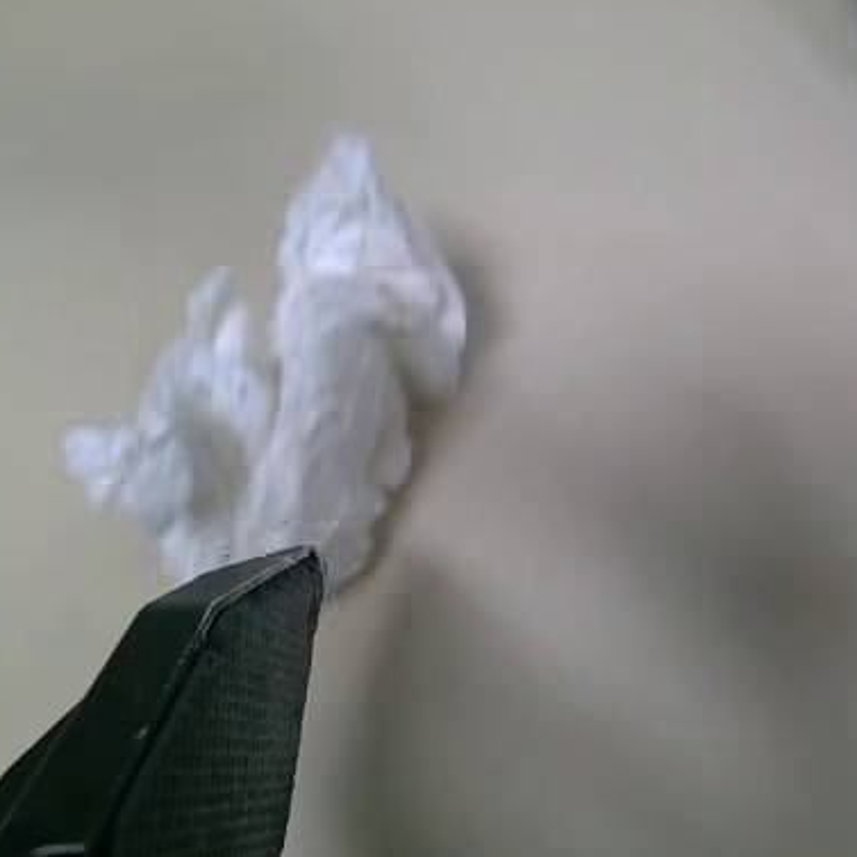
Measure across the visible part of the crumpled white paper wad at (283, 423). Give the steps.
True span ~ 5.7 cm
Opposite edges: (162, 562), (438, 248)
Span in the image = sqrt((438 - 162)**2 + (562 - 248)**2) = 418 px
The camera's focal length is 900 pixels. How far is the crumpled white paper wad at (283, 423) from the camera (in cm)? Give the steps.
Depth = focal length * true span / span in the image = 900 * 5.7 / 418 = 12.3 cm
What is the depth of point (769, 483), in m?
0.132
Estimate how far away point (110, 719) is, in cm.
6.2
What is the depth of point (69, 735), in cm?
6.1
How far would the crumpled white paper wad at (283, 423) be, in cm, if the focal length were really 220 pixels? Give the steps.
Depth = focal length * true span / span in the image = 220 * 5.7 / 418 = 3.0 cm
